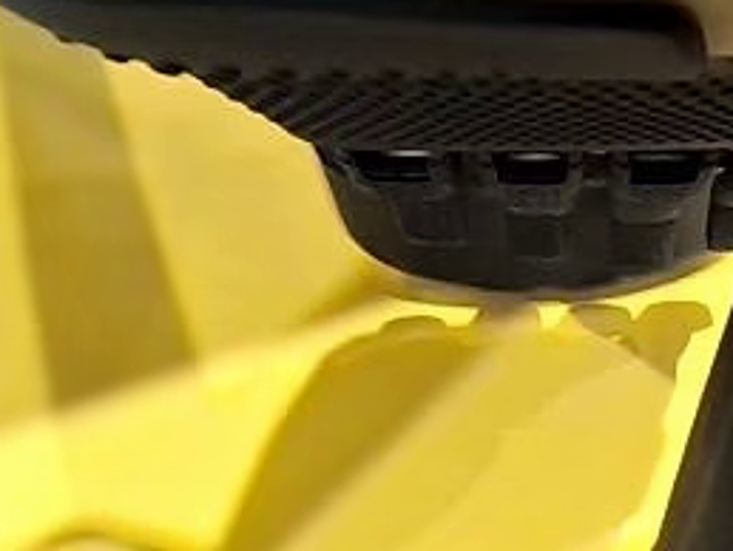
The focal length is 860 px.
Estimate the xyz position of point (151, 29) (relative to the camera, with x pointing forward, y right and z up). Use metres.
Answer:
(0.071, -0.015, 0.018)

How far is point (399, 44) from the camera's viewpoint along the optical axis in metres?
0.069

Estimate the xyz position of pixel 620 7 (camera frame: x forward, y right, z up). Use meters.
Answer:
(0.059, 0.017, 0.019)

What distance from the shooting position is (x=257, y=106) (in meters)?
0.087

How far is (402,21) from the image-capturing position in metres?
0.065

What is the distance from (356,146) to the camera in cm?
10.1

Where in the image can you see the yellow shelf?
[194,532]

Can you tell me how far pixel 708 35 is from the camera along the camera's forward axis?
60 millimetres

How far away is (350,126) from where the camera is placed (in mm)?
92

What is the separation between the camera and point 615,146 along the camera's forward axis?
83 millimetres

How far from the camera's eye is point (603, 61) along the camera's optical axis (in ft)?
0.214
